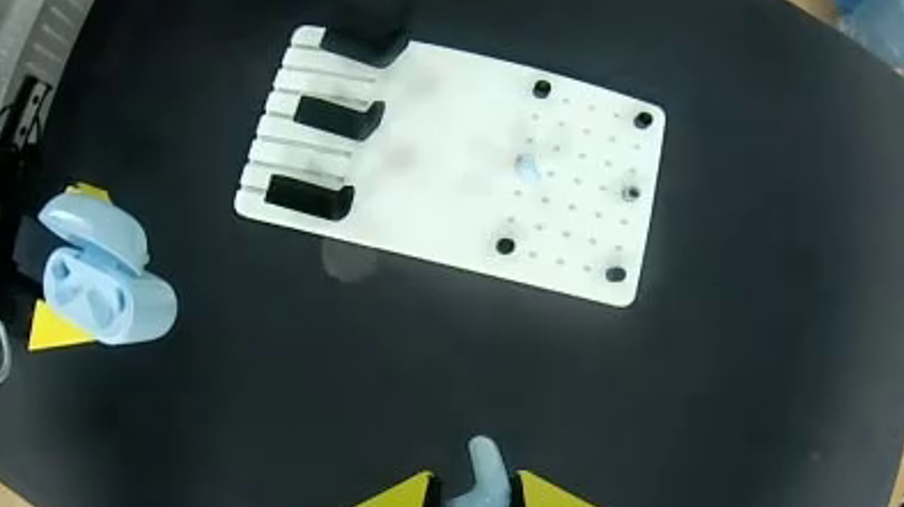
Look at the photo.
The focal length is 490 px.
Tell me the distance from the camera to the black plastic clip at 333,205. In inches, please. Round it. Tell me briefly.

The depth is 12 in.

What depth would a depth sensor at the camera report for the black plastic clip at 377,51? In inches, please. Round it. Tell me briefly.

That's 12 in.

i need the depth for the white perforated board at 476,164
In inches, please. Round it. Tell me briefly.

The depth is 13 in.

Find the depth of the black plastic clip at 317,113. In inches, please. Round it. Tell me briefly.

Estimated at 12 in.

